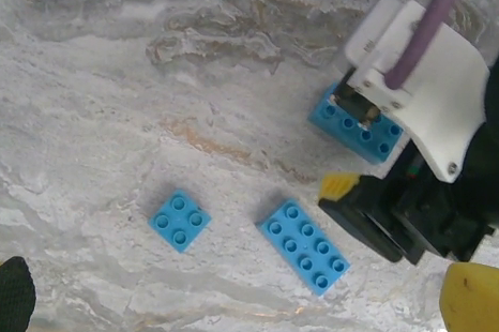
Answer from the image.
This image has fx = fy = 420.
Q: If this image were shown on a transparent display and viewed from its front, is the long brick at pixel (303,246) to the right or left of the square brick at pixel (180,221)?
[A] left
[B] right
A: [B] right
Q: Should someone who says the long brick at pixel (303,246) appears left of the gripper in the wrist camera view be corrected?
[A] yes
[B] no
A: [A] yes
